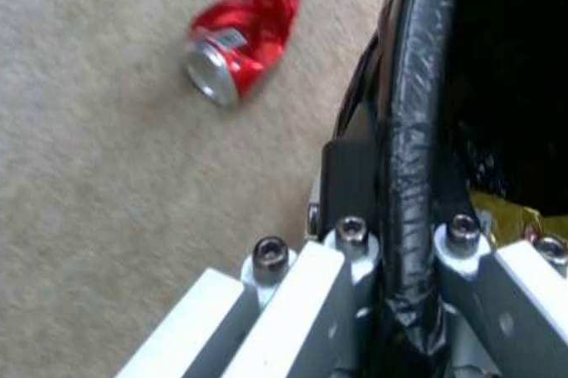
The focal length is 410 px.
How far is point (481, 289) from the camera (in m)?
0.084
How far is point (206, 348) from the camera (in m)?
0.068
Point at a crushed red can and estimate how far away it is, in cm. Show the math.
Pixel: (239, 37)
Opposite edges: (217, 1), (276, 61)
Size in the image = sqrt((276 - 217)^2 + (61 - 1)^2) = 84 px
True size: about 7.4 cm
Depth = focal length * true size / size in the image = 410 * 7.4 / 84 = 36.1 cm
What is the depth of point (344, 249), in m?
0.092
